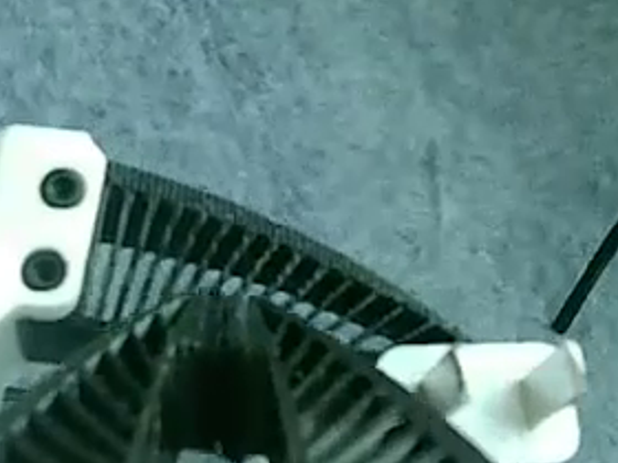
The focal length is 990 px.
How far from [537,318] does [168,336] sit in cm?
23.6

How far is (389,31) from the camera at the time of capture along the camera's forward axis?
0.340m

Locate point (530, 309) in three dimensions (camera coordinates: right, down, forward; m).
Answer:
(0.073, 0.025, 0.333)

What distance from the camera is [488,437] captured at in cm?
13.8

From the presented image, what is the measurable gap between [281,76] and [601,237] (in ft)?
0.411

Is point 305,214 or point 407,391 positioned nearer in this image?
point 407,391

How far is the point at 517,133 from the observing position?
0.348 metres

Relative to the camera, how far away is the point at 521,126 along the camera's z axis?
13.75 inches

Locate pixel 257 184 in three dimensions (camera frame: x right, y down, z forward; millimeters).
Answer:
(-16, -15, 311)

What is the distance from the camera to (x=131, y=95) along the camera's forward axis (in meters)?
0.303

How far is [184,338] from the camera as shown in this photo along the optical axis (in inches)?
4.50

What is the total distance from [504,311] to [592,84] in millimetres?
96

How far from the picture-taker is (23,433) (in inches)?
3.83

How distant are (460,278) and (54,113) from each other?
0.456ft

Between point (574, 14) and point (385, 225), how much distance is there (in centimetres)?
11.9

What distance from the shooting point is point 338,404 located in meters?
0.107

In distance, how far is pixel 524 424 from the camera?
0.139 m

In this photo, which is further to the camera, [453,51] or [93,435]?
[453,51]

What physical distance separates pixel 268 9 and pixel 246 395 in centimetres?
23.2

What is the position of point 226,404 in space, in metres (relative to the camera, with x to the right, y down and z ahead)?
(-0.009, 0.019, 0.114)
